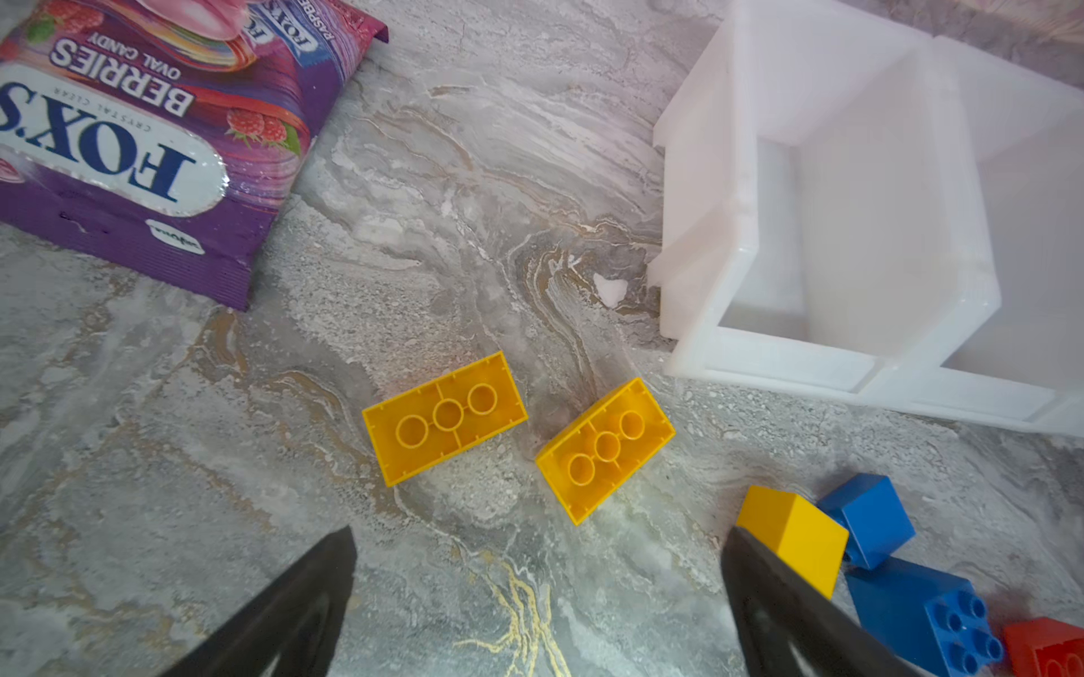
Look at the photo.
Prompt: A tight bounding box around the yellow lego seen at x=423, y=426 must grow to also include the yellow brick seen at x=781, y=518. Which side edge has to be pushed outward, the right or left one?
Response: right

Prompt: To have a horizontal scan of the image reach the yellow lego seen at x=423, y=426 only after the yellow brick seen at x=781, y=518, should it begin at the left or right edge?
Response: right

